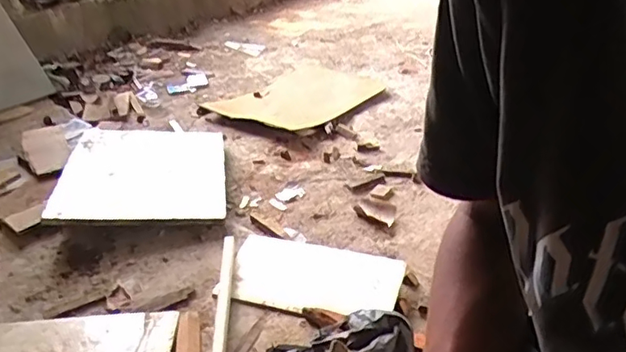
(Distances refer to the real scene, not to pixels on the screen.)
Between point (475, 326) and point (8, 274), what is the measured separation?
1.040 m

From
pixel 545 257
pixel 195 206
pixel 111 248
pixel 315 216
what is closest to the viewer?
pixel 545 257

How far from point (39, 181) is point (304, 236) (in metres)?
0.695

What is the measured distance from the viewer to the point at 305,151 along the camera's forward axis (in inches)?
62.55

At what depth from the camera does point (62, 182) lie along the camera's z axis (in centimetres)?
121.6

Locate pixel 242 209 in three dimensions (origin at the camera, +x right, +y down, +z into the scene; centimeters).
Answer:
(-16.9, 8.0, 134.1)

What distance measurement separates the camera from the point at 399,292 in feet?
3.484

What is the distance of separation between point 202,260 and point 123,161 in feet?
1.306

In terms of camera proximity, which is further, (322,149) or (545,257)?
(322,149)

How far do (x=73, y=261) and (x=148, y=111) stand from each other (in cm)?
74.6

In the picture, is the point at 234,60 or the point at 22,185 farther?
the point at 234,60

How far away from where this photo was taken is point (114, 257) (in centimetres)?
115.4

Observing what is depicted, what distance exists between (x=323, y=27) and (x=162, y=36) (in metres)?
0.753

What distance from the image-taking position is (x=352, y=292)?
3.415 ft

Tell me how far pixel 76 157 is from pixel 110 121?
17.30 inches

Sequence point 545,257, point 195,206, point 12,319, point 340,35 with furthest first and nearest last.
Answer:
point 340,35 > point 195,206 > point 12,319 > point 545,257

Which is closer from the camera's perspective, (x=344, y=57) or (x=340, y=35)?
(x=344, y=57)

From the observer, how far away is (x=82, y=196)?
1.229 meters

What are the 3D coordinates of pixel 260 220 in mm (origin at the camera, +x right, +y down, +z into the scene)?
(-122, 103, 1315)

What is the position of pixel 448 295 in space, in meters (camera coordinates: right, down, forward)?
(0.107, 0.094, 0.441)

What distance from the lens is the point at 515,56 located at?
0.905 feet

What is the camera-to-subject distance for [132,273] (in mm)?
1117

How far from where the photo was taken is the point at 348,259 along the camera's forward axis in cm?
116.2
